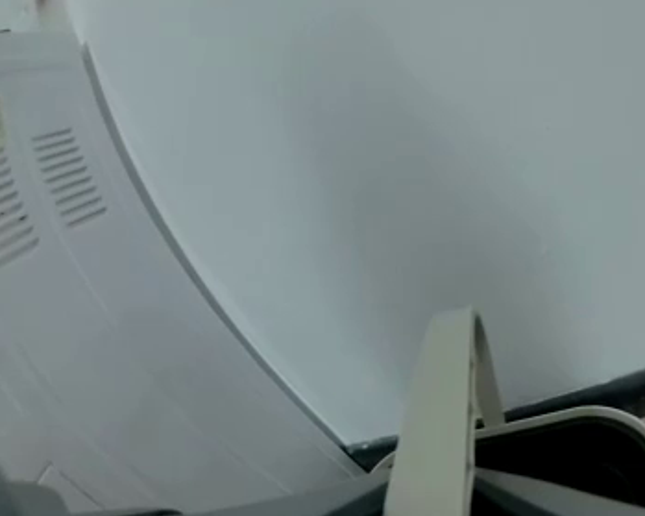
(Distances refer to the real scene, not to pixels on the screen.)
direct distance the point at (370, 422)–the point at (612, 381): 35.0cm
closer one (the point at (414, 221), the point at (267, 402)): the point at (414, 221)
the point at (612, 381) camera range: 19.0cm
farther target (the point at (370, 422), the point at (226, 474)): the point at (370, 422)
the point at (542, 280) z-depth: 20.8cm
